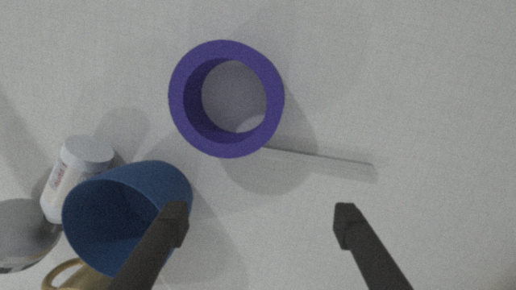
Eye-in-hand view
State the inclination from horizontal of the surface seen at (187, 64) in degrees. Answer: 0
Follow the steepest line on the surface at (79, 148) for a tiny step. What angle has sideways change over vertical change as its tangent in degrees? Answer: 0
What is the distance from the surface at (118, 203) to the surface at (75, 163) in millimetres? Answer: 72
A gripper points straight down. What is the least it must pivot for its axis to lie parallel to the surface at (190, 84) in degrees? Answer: 0
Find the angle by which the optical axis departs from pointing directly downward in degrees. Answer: 18
